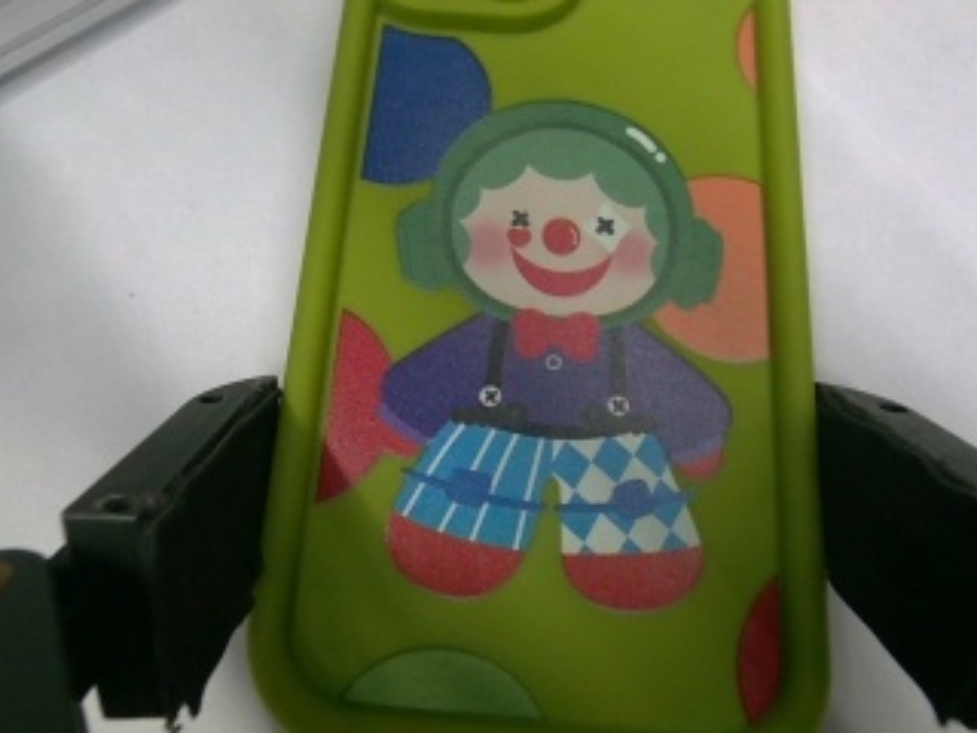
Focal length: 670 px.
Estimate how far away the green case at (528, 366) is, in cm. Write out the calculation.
Physical span ≈ 6.7 cm
Opposite edges: (288, 366), (810, 366)
Span in the image = 810 - 288 = 522 px
Depth = focal length × physical span / span in the image = 670 × 6.7 / 522 = 8.6 cm
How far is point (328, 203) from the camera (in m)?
0.093
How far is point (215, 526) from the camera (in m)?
0.069
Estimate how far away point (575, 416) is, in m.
0.083
